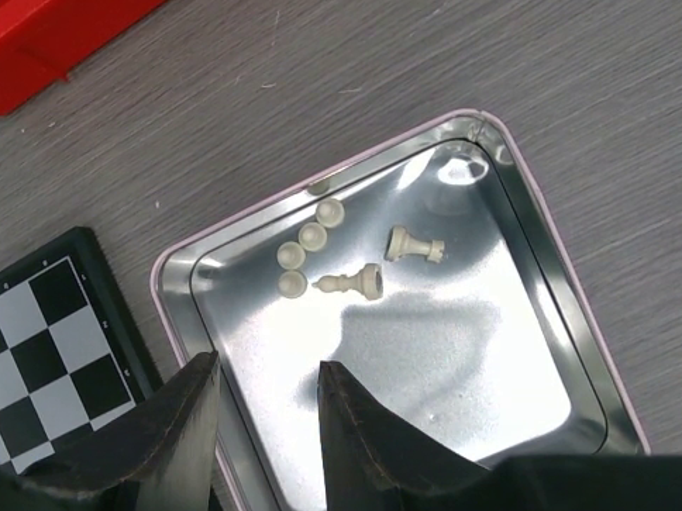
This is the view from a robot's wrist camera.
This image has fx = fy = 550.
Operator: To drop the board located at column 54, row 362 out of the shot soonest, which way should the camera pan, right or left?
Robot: Right.
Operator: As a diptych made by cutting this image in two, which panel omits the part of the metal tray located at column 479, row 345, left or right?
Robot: Left.
